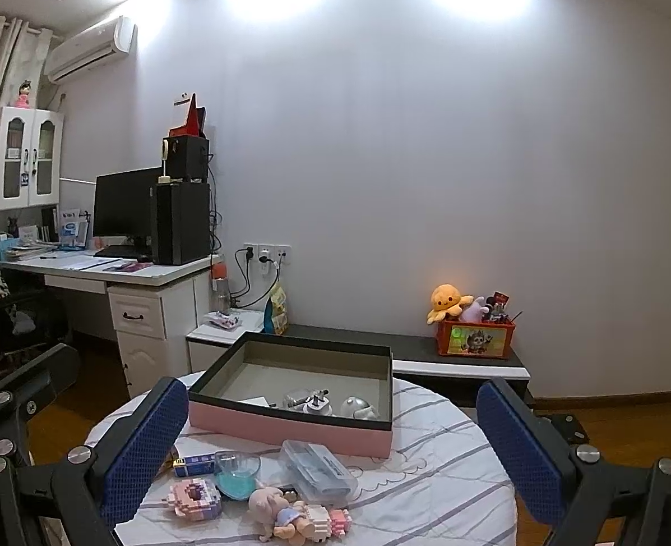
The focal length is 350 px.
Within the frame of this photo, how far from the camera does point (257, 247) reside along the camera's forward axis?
1.624 metres

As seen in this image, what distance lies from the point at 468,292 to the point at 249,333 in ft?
3.852

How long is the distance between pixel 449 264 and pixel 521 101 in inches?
34.08

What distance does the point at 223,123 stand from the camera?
1548 mm

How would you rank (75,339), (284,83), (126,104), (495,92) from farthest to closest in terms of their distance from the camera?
(75,339) → (126,104) → (284,83) → (495,92)

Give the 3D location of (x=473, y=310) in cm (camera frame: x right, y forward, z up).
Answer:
(56.4, 133.2, -14.8)

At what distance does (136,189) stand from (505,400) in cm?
185.3

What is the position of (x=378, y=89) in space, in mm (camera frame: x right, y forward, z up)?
(198, 1407, 833)

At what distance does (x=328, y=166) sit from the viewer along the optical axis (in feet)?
4.941

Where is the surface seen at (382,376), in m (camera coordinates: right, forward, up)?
(0.083, 0.583, -0.180)

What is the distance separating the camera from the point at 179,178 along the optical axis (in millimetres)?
1343

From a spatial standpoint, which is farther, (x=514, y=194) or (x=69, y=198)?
(x=69, y=198)

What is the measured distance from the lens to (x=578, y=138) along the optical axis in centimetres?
127.8

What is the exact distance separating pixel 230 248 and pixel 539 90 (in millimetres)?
1718

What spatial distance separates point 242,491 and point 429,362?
112.5 cm

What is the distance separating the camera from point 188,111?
131.9cm

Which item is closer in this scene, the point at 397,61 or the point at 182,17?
the point at 397,61

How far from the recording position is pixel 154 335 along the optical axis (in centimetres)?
121.4

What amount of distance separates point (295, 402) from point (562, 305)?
1523 mm

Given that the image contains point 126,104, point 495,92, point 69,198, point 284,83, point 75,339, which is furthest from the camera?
point 75,339

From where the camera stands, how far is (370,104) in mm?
1426

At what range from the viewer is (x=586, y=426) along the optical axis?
1.326 m

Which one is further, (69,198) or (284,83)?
(69,198)
